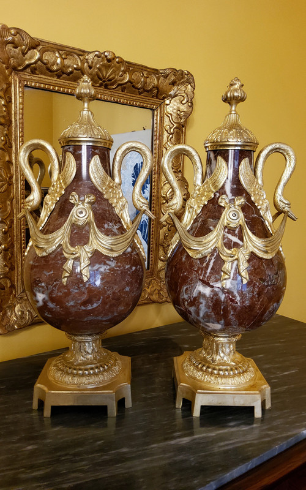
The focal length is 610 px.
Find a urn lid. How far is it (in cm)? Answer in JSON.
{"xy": [232, 124], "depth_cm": 100.8}
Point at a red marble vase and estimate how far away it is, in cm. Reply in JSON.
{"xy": [225, 247], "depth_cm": 96.5}
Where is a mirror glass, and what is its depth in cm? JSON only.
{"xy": [106, 116], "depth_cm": 123.2}
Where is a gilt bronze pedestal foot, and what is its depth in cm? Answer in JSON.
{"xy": [84, 377], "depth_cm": 101.1}
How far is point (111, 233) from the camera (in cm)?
97.3
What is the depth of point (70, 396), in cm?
98.5
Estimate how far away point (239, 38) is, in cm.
147.6
